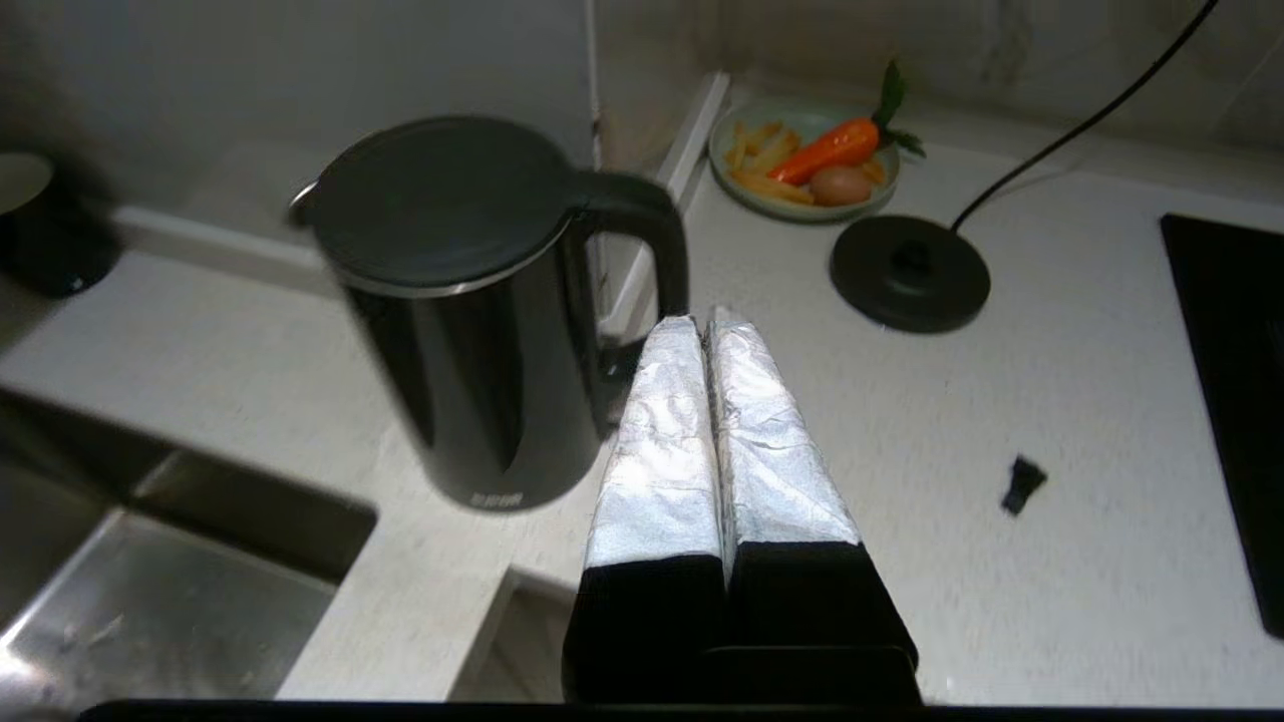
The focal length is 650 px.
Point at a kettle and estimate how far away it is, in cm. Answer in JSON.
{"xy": [472, 331], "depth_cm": 30.5}
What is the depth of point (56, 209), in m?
0.537
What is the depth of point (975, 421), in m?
0.513
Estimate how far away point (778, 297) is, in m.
0.595
